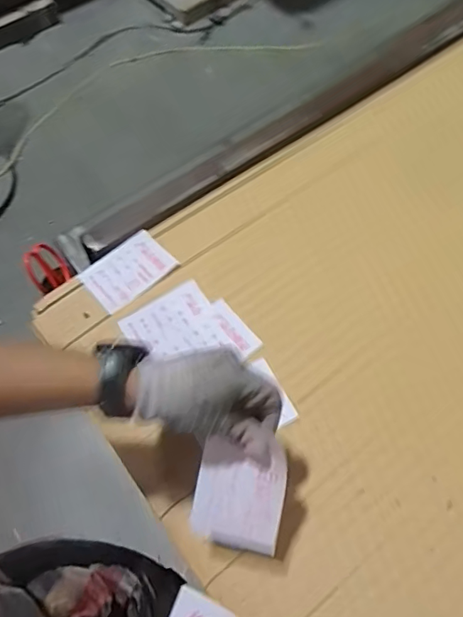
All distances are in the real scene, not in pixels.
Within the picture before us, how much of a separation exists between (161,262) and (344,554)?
376mm

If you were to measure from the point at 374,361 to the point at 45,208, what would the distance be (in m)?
1.877

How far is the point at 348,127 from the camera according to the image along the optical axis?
2.358 feet

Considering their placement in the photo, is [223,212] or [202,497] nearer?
[202,497]

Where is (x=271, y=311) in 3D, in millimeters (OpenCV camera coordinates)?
(47, 4, 584)

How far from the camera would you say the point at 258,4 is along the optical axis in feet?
7.326

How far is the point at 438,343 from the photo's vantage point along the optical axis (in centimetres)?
56.7

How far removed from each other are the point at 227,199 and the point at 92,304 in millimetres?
227

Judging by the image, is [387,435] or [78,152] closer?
[387,435]

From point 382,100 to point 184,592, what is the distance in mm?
697

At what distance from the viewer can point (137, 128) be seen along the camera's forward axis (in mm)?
2183

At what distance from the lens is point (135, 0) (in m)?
2.235

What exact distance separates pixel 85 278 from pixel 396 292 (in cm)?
37.6

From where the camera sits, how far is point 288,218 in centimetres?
65.2

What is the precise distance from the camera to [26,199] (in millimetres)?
2058

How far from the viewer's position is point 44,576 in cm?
46.3

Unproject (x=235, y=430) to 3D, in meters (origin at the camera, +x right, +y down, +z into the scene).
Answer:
(0.003, 0.101, 0.413)

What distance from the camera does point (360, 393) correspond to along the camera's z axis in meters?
0.538

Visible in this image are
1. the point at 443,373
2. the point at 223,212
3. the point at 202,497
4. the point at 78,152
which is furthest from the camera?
the point at 78,152

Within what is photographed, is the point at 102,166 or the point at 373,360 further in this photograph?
the point at 102,166

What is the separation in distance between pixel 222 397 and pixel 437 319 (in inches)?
12.34

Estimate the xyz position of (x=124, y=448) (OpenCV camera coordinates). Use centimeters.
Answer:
(-11.3, 14.7, 51.9)

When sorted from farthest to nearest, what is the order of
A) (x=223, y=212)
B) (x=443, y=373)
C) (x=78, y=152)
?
(x=78, y=152) > (x=223, y=212) > (x=443, y=373)
